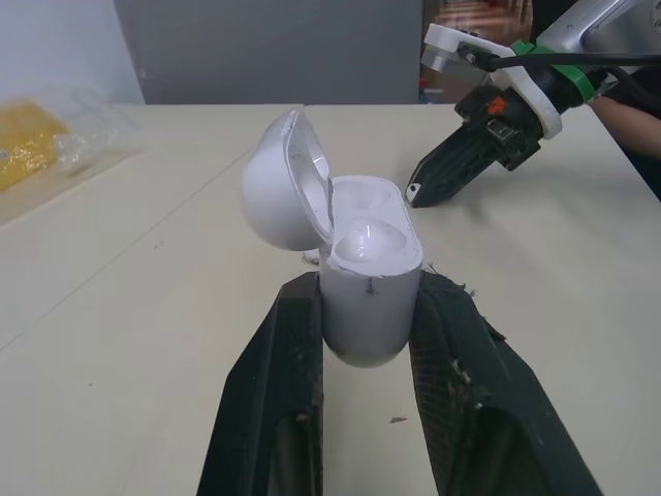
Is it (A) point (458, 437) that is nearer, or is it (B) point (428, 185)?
(A) point (458, 437)

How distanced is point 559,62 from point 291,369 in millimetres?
258

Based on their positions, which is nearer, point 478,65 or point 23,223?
point 478,65

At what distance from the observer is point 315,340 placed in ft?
0.226

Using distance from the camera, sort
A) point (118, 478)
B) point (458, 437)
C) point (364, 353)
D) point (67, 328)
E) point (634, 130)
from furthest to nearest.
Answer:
point (634, 130), point (67, 328), point (118, 478), point (364, 353), point (458, 437)

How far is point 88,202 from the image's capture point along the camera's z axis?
1.305 ft

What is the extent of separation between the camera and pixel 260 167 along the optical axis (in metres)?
0.075

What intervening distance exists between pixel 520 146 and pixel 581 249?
82 millimetres

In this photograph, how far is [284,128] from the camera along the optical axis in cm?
8.4

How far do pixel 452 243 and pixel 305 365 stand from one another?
0.242 metres

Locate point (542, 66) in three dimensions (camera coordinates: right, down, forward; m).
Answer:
(0.131, -0.113, 0.248)

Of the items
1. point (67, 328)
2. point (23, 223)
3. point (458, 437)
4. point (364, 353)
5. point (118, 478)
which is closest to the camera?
point (458, 437)

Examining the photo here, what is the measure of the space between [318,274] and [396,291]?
0.066ft

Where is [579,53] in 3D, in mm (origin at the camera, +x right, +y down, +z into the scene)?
(156, -123, 252)

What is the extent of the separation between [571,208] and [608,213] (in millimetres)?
26

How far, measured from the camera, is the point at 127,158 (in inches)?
18.75

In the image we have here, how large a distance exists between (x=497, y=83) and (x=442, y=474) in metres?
0.264

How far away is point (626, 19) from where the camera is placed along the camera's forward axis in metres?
0.243

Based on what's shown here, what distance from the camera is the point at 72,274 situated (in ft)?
0.973

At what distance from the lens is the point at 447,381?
0.065m

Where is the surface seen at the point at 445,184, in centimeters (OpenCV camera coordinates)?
(8.6, -4.9, 30.5)

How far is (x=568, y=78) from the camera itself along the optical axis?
25.1 centimetres

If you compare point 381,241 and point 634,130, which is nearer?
point 381,241
